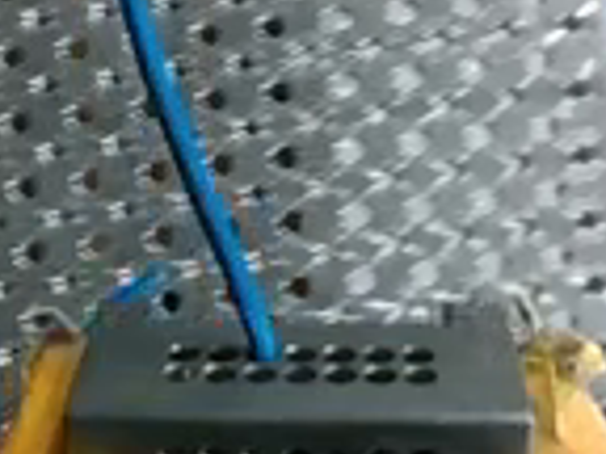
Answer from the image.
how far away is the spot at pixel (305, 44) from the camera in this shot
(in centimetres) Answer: 40.3
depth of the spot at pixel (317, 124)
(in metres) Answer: 0.403
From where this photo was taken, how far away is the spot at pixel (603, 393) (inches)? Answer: 15.7
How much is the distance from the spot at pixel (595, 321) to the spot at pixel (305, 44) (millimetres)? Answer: 127
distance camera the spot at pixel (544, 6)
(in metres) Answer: 0.404
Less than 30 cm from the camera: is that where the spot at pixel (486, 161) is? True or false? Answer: False
